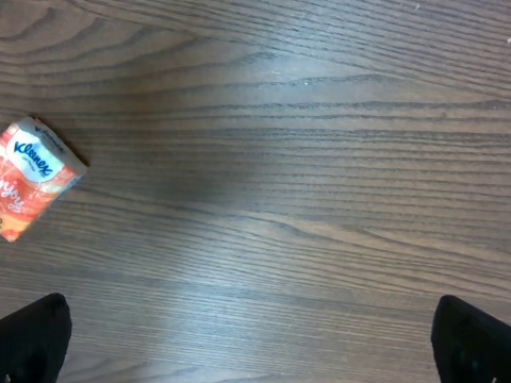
Question: How far must the jaws travel forward to reach the level of the orange packet? Use a full sentence.
Answer: Projected onto the approach axis, the distance from the fingertips to the orange packet comes to 143mm.

Question: lateral offset of the orange packet from the gripper fingers? Use a full sentence.
Answer: The TCP must translate sideways to align with the orange packet, by 146mm left.

